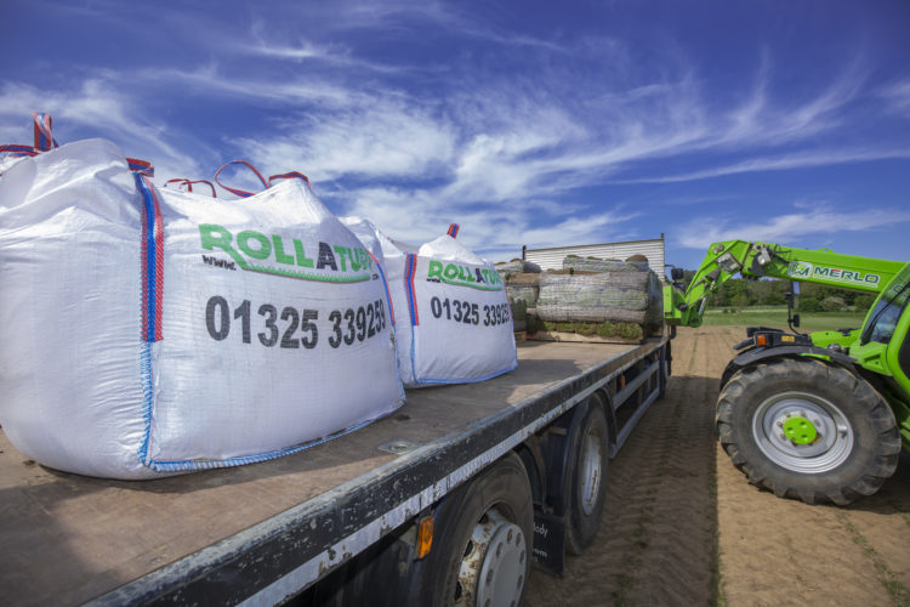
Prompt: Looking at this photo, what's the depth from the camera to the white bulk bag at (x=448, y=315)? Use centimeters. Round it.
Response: 279 cm

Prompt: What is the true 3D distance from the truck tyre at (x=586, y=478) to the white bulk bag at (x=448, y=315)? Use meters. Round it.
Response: 1.45 m

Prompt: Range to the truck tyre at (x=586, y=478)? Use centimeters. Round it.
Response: 332 cm

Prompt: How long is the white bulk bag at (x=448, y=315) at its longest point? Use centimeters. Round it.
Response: 95 cm

